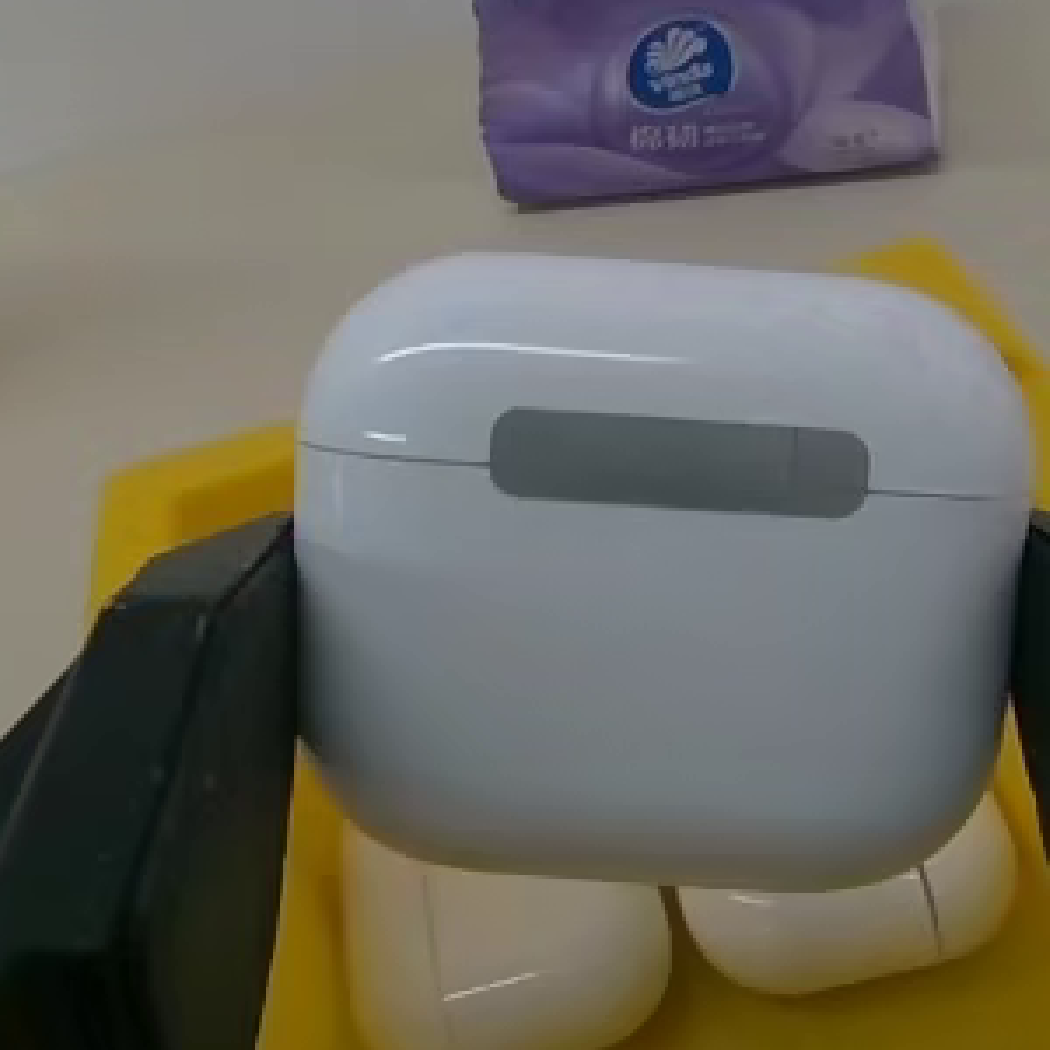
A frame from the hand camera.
estimated depth of the white case at 663,537	89 mm
the white case at 663,537 grip opening	47 mm
